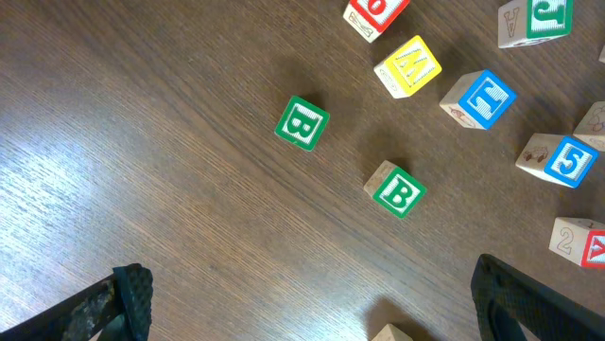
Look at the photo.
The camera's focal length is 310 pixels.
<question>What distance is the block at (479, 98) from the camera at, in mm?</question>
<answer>The depth is 213 mm.</answer>
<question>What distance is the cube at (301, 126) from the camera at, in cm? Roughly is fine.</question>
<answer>Estimated at 22 cm.</answer>
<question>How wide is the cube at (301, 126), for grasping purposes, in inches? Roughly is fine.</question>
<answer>About 1 in across.</answer>
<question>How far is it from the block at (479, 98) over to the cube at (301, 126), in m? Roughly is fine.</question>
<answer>I get 0.13 m.</answer>
